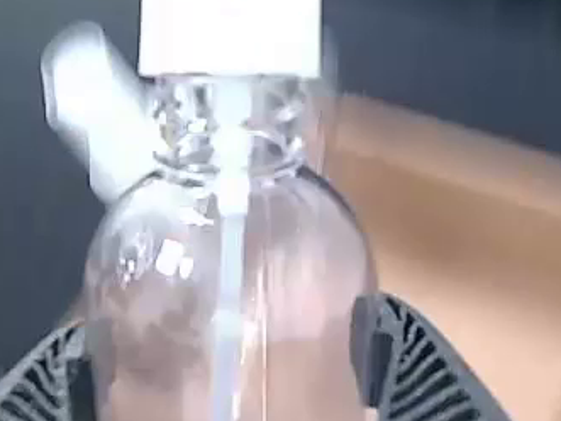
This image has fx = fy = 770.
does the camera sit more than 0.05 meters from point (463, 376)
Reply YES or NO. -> YES
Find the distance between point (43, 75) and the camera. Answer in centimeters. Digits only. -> 42.3
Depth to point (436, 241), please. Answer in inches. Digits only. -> 12.7
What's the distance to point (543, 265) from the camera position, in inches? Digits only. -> 12.0
